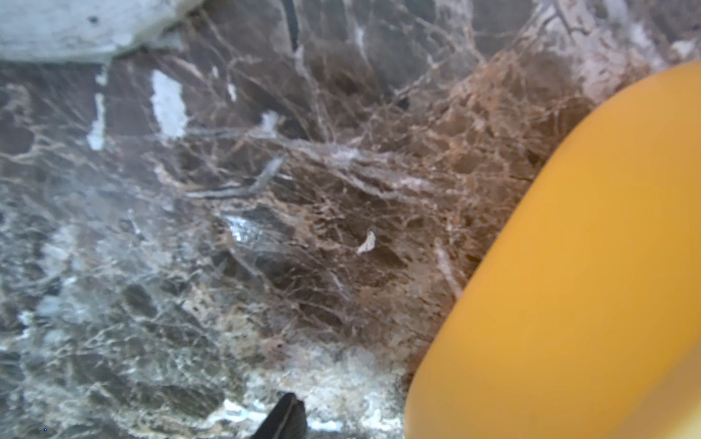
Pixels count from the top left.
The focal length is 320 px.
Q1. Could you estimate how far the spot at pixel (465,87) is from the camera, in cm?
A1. 7.9 cm

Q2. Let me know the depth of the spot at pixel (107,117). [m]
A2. 0.082 m

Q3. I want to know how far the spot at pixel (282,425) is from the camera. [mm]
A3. 81 mm

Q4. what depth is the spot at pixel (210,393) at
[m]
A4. 0.110 m

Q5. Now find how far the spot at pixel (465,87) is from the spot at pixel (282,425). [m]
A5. 0.091 m

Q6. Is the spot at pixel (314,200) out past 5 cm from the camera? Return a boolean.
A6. true

